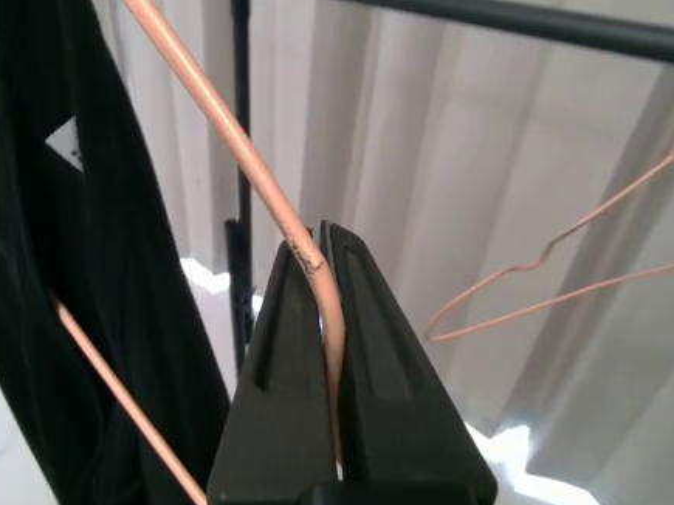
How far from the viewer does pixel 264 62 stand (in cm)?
121.8

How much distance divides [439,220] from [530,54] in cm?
37.8

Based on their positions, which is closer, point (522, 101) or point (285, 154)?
point (522, 101)

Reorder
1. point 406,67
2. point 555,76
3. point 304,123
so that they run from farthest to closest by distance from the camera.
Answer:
point 304,123 → point 406,67 → point 555,76

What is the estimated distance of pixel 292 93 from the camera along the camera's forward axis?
3.938ft

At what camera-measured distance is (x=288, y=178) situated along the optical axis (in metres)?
1.31

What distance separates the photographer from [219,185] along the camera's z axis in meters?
1.54

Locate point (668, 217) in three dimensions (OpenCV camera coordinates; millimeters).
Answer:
(533, -56, 874)

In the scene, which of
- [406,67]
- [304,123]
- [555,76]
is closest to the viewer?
[555,76]

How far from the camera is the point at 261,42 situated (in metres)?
1.19

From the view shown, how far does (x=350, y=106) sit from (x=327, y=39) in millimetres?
152

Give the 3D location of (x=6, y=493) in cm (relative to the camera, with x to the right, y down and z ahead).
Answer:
(-78.4, 57.6, 109.1)

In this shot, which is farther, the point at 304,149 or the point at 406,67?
the point at 304,149

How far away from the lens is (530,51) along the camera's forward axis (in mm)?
871

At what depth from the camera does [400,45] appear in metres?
1.01

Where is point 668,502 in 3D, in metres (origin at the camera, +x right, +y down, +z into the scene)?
(0.685, 0.522, 1.116)

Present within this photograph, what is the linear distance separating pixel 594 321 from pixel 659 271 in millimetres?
172

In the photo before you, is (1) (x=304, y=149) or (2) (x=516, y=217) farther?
(1) (x=304, y=149)

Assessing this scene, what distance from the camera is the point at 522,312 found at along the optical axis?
3.493 feet

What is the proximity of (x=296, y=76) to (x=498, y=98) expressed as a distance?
46.8cm

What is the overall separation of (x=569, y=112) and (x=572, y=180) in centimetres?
12.0

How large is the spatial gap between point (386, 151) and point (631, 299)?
0.55 m

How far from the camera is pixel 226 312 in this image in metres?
1.64
